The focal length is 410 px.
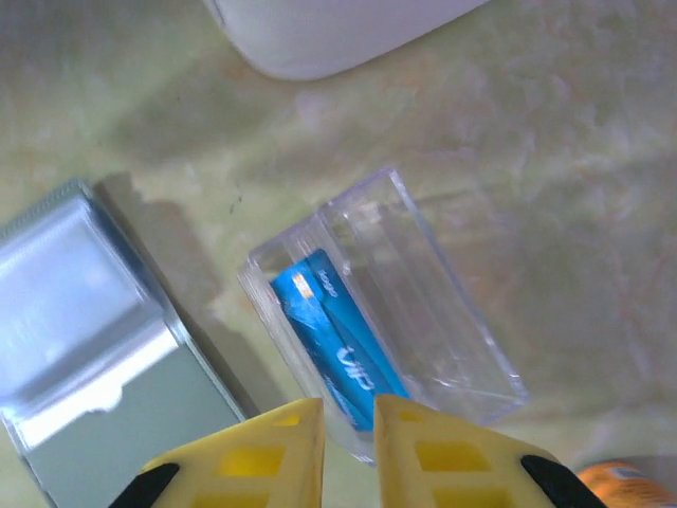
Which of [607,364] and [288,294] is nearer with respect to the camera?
[288,294]

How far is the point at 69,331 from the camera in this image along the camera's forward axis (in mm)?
202

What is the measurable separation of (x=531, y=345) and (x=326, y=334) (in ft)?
0.37

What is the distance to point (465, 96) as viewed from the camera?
0.714 ft

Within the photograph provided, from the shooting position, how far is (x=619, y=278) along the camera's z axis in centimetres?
21.6

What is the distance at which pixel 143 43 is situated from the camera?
217mm

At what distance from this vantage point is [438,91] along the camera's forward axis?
218 millimetres

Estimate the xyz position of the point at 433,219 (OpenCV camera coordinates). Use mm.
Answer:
(48, -18, 216)

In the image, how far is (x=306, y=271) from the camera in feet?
0.58

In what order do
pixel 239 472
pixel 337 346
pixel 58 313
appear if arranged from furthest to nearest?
pixel 58 313 → pixel 337 346 → pixel 239 472

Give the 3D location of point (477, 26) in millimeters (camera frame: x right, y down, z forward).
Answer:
(73, -122, 219)

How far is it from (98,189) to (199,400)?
121mm

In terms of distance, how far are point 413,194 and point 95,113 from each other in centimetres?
17.3

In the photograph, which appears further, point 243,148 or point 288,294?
point 243,148

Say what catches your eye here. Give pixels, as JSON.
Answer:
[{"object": "clear tray", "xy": [444, 318]}]

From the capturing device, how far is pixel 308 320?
0.18m

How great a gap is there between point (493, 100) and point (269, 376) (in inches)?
7.38

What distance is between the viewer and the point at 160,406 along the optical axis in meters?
0.20
